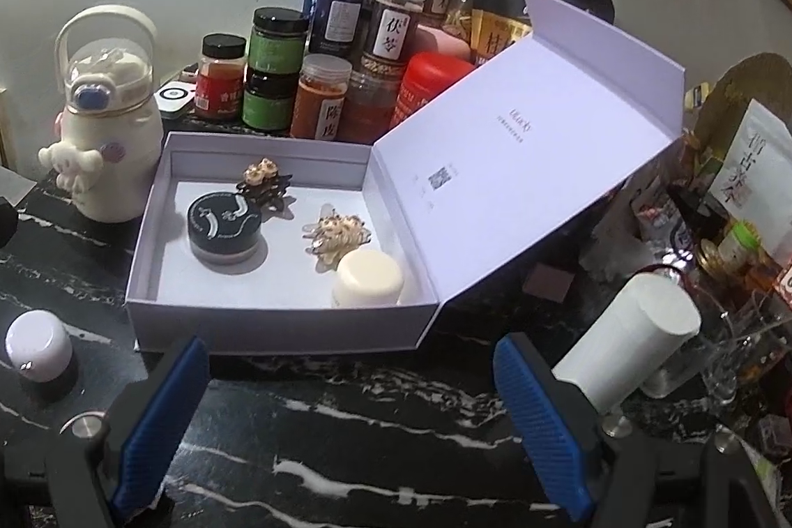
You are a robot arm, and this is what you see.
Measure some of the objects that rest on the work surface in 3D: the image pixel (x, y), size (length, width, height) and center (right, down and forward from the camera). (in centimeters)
- small white round container: [38, 346], [4.9, 4.6, 3.6], [-24.3, 7.1, 22.1] cm

